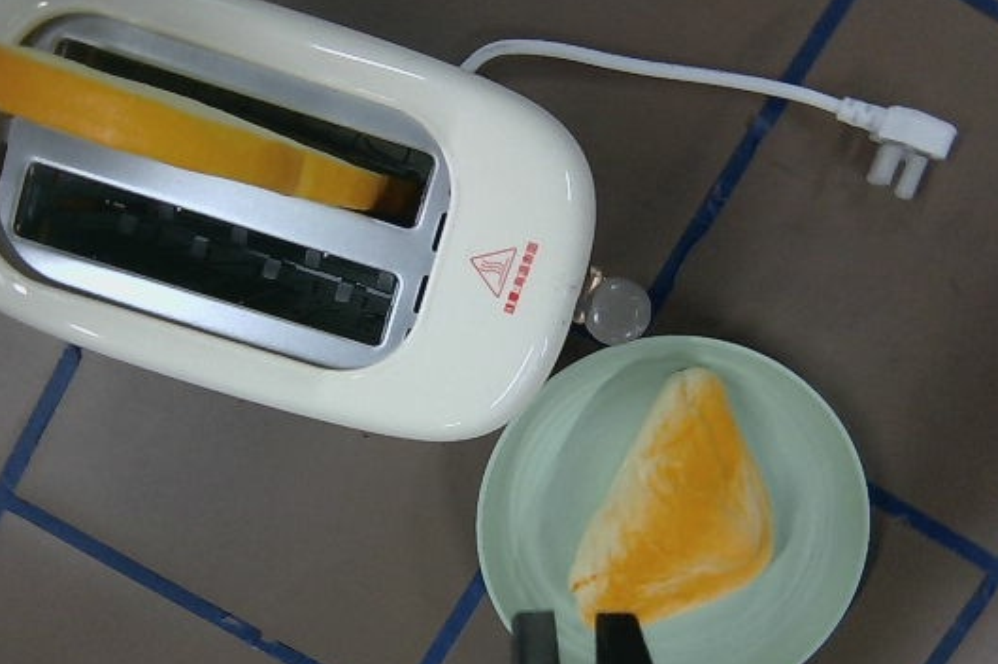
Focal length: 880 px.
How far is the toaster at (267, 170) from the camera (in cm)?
29.0
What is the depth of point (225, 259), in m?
0.351
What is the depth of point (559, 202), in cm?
28.7
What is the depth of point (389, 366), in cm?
29.4
